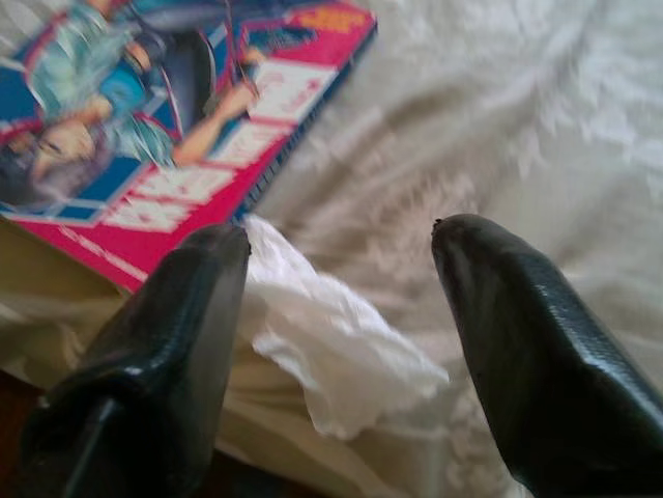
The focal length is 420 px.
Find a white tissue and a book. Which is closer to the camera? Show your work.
White tissue: pixel (359, 372), depth ≈ 17.4 cm
Book: pixel (152, 114), depth ≈ 20.5 cm
Compare the depths: 17.4 < 20.5
Closer to the camera: white tissue
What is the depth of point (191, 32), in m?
0.227
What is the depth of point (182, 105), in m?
0.208
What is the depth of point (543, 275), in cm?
6.6
